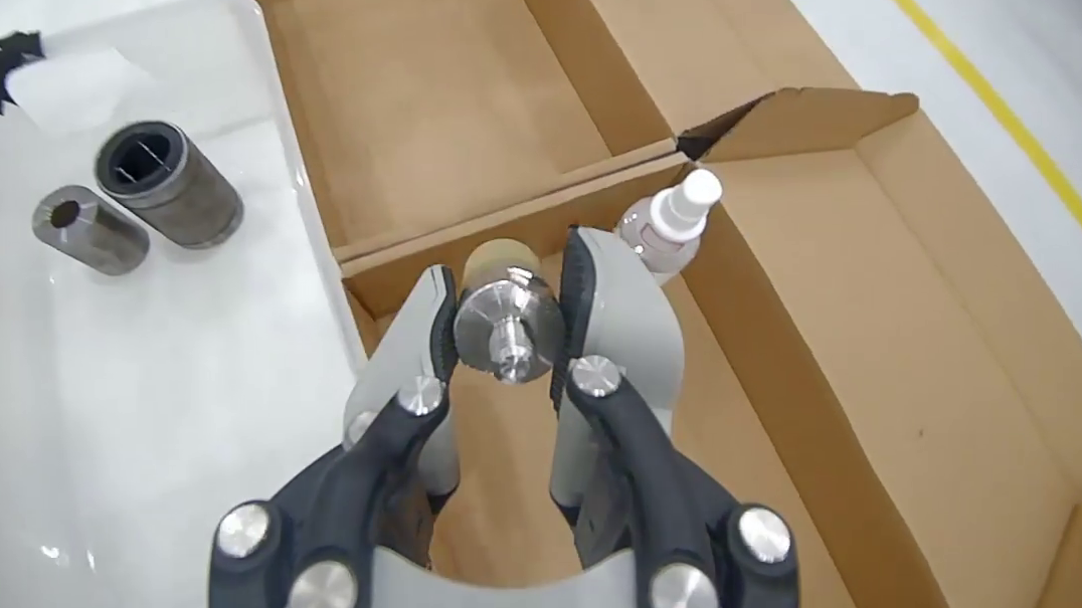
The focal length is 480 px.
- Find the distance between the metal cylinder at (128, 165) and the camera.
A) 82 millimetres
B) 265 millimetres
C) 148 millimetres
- B
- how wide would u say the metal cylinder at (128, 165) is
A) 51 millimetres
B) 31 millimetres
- A
